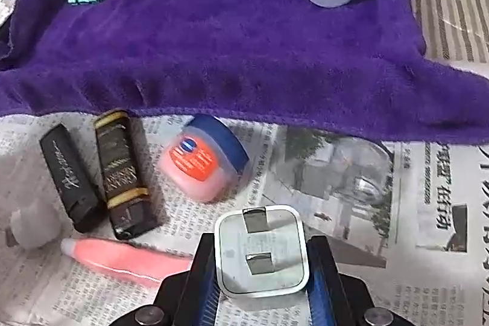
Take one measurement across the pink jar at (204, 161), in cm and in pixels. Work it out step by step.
True size ≈ 3.6 cm
Endpoints: (178, 188), (233, 133)
Size in pixels = sqrt((233 - 178)^2 + (188 - 133)^2) = 78 px
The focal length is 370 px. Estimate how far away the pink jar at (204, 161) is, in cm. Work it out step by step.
Depth = focal length * true size / size in pixels = 370 * 3.6 / 78 = 17.1 cm
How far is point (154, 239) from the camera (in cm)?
16.9
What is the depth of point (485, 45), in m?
0.20
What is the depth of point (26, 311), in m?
0.15
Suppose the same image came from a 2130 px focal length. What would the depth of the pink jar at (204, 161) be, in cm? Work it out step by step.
Depth = focal length * true size / size in pixels = 2130 * 3.6 / 78 = 98.3 cm
